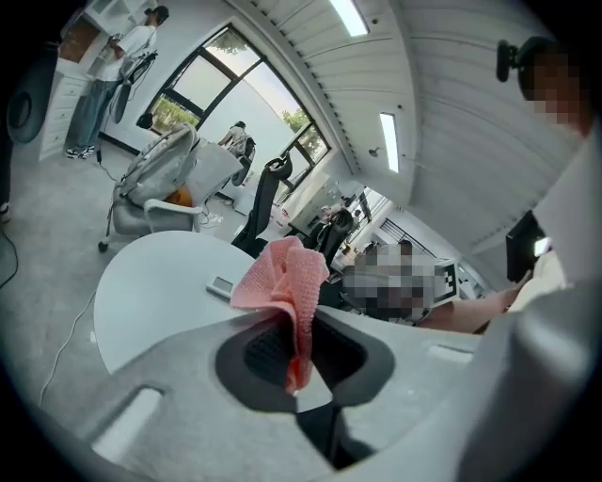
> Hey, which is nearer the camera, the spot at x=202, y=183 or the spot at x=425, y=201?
The spot at x=202, y=183 is the nearer one.
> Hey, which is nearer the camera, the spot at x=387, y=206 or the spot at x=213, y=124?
The spot at x=213, y=124 is the nearer one.
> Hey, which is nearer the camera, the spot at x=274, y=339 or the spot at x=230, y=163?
The spot at x=274, y=339 is the nearer one.
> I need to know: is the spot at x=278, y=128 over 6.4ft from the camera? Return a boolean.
True
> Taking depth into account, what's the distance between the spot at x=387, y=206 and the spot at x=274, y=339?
Around 16.6ft, point to point.
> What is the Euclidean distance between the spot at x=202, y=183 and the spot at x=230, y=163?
Just about 0.7ft.
